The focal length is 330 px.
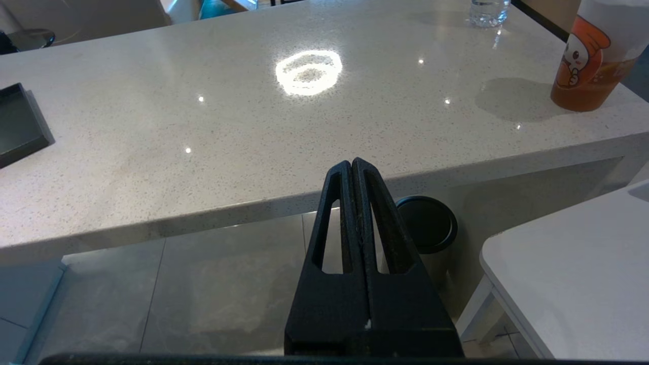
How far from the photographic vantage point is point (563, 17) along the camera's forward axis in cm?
191.3

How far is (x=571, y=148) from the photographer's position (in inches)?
15.31

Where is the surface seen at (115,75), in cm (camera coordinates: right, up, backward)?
(-39.9, 20.7, -60.9)

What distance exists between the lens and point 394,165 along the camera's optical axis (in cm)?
39.0

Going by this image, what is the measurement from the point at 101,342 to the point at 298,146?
1.129 m

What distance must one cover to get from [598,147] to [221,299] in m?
1.115

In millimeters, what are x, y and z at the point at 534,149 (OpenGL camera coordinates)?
(249, 42, -386)

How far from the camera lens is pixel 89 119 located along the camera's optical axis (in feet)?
1.694

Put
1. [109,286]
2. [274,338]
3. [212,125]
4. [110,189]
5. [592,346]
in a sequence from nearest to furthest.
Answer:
[592,346] → [110,189] → [212,125] → [274,338] → [109,286]

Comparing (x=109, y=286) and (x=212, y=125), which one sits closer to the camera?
(x=212, y=125)

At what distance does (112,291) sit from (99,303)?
0.172ft

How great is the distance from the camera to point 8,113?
0.546 meters

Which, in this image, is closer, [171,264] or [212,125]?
[212,125]

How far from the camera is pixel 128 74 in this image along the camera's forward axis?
0.606 metres

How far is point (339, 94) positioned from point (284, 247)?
0.860 meters

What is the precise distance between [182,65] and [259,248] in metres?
0.800

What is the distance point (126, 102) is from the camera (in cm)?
54.2

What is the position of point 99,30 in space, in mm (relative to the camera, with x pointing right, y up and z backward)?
(-1307, 887, -1842)

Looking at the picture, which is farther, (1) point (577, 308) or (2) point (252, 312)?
(2) point (252, 312)

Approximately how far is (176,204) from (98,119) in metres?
0.260

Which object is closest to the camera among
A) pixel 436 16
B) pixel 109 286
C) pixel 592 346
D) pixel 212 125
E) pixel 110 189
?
pixel 592 346

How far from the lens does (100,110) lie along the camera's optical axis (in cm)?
53.1

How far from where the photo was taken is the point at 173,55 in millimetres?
637
